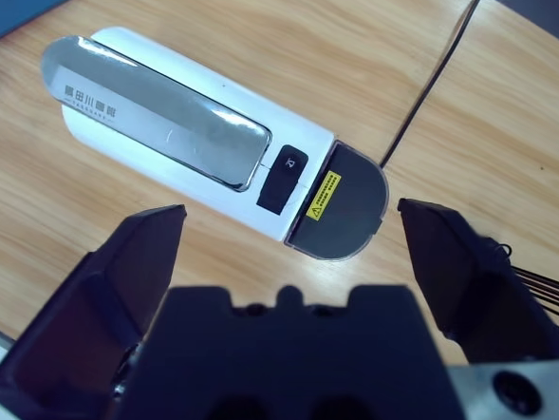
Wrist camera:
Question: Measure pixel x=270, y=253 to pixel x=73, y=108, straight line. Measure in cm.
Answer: Roughly 28.9 cm in a straight line.

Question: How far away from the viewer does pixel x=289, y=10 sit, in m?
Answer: Approximately 0.405 m.

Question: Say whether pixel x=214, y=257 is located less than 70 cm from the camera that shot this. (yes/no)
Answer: yes

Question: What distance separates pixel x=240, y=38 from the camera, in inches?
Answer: About 16.2 in from the camera.

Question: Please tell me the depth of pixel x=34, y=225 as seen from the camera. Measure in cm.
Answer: Roughly 44.9 cm from the viewpoint.

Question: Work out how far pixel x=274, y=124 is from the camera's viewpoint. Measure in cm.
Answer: About 20.5 cm.

